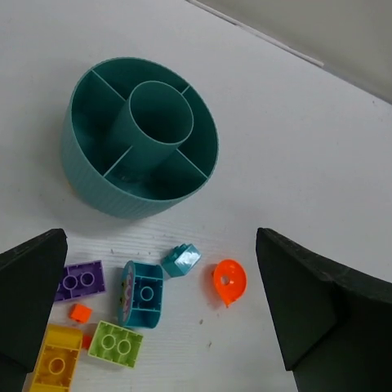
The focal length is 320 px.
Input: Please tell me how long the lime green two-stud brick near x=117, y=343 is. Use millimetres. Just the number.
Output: 46
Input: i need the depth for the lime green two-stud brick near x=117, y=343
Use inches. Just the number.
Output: 11.8
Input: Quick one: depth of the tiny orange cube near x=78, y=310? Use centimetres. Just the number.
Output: 29.6
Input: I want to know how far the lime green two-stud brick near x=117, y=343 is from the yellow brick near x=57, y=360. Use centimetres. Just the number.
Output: 5.4
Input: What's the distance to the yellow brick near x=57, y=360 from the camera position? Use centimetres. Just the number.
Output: 27.4
